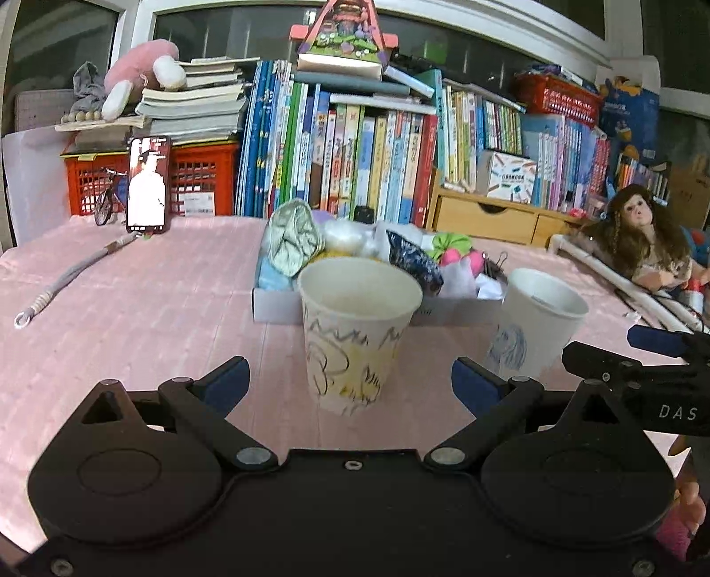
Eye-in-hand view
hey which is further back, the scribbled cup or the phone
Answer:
the phone
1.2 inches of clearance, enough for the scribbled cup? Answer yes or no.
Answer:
no
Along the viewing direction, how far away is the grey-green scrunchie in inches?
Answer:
13.6 inches
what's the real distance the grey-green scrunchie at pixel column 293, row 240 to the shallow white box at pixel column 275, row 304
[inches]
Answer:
3.4 inches
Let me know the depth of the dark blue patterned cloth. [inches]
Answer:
13.0 inches
